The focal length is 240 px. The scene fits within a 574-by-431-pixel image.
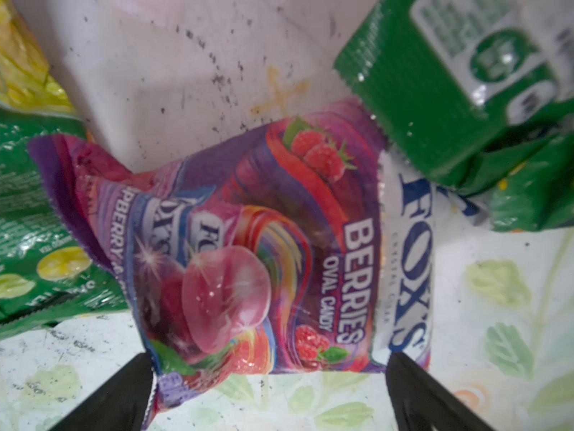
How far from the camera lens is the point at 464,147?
7.5 centimetres

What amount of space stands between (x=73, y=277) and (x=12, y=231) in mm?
24

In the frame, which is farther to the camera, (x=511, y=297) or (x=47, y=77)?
(x=511, y=297)

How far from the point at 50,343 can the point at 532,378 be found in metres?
0.30

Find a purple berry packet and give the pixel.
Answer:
(248, 242)

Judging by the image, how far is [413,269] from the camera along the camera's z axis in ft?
0.28

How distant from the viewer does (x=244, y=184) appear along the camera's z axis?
79mm

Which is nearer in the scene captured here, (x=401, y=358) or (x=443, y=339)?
(x=401, y=358)

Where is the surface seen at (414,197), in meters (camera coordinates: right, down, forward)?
(0.042, -0.005, 0.083)

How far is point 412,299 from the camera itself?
0.09 m

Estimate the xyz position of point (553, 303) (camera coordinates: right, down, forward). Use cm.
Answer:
(14.5, 4.5, 14.1)

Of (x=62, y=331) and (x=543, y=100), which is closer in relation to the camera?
(x=543, y=100)

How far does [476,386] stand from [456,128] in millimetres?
166

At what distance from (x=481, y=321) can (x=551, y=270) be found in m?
0.04

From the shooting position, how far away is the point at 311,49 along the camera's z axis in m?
0.10

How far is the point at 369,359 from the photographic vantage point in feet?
0.29

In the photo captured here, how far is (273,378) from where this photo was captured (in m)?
0.15

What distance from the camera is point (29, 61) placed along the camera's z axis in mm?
81
